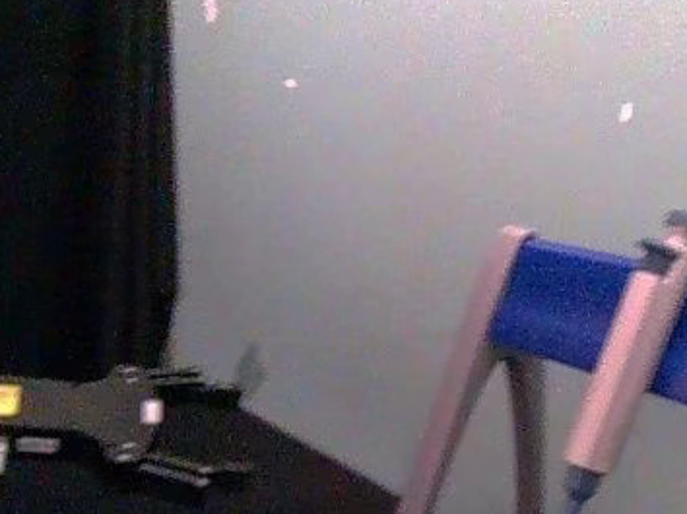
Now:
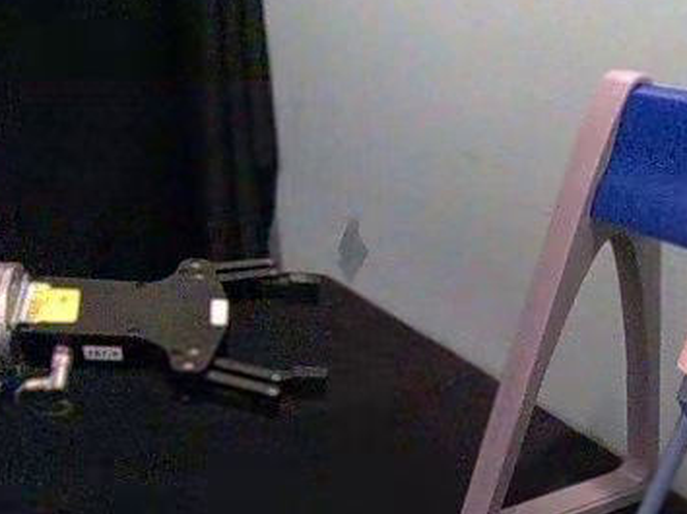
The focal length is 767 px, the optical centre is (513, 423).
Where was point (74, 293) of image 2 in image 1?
[13, 389]
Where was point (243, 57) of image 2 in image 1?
[152, 193]
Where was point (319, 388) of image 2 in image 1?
[243, 482]
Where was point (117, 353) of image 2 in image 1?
[51, 446]
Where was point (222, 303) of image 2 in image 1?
[154, 404]
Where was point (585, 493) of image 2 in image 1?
out of view
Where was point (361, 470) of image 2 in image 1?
out of view
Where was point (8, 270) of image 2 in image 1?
out of view
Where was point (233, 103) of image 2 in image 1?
[138, 233]
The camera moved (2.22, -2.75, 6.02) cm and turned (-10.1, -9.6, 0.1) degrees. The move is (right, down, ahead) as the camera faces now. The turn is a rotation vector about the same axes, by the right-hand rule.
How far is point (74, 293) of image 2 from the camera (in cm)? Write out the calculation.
Match in image 1: (13, 389)
Lens distortion: small
With the camera's turn undone = (13, 389) rotated by (10.1, 9.6, -0.1) degrees = (171, 261)
Shift in x = 171 − 74 = 97 px
Pixels from centre = 171 − 513 = -342 px
Depth = (focal length × move right − pixels from centre × move ahead) / shift = (767 × 2.22 − (-342) × 6.02) / 97 = (1702.74 − (-2058.84)) / 97 = 3761.58 / 97 = 38.8 cm
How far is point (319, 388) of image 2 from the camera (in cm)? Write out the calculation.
Match in image 1: (243, 482)
Lens distortion: small
With the camera's turn undone = (243, 482) rotated by (10.1, 9.6, -0.1) degrees = (380, 347)
Shift in x = 380 − 319 = 61 px
Pixels from centre = 380 − 513 = -133 px
Depth = (focal length × move right − pixels from centre × move ahead) / shift = (767 × 2.22 − (-133) × 6.02) / 61 = (1702.74 − (-800.66)) / 61 = 2503.4 / 61 = 41.0 cm
